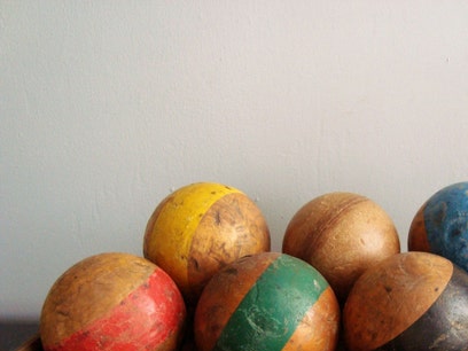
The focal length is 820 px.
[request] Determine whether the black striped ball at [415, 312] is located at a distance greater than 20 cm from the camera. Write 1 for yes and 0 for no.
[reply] 1
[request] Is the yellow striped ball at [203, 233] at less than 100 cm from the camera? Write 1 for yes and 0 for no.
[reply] 1
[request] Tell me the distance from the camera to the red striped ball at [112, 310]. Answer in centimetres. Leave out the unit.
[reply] 47.7
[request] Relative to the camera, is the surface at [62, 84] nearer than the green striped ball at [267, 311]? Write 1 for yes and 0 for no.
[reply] 0
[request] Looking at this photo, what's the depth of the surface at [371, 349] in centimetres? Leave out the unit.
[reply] 48.3
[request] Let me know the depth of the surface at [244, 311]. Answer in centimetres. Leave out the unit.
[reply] 47.9
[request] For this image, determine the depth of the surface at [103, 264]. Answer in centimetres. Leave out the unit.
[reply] 49.6
